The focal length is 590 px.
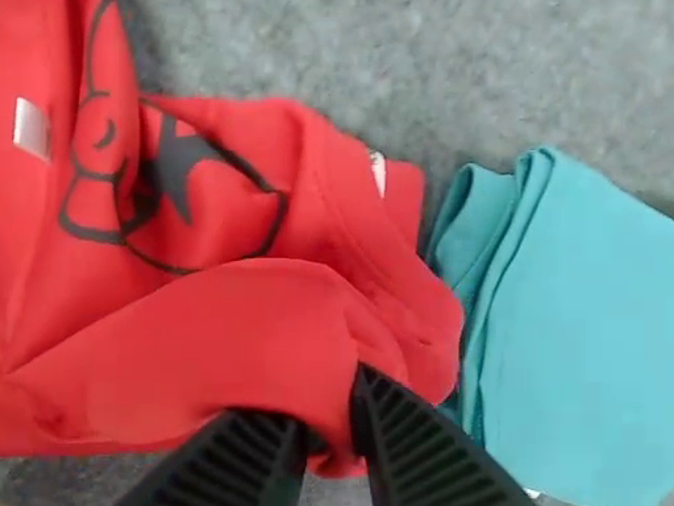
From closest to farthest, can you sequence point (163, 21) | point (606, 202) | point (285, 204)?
point (285, 204), point (163, 21), point (606, 202)

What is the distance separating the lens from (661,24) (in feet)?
1.103

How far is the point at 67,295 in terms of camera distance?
0.165 m

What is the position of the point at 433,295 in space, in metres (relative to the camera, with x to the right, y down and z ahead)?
(0.031, 0.014, 0.190)

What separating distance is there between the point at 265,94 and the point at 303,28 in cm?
3.3

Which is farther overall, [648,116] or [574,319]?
[648,116]

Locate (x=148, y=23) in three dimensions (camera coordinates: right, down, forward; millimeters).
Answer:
(-69, -85, 230)

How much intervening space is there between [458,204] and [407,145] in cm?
3.8

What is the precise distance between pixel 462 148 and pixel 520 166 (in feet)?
0.127

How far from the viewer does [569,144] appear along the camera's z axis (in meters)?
0.310

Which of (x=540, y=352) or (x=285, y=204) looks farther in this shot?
(x=540, y=352)

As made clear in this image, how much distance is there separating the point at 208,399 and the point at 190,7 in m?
0.173

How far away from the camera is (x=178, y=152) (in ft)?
0.636

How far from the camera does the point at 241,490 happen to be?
0.302 feet

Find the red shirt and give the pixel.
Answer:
[148, 318]

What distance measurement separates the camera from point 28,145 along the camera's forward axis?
173 millimetres

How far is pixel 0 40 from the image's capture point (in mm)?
175

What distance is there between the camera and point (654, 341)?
273 millimetres

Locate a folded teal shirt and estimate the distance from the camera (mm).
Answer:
(594,343), 261 mm
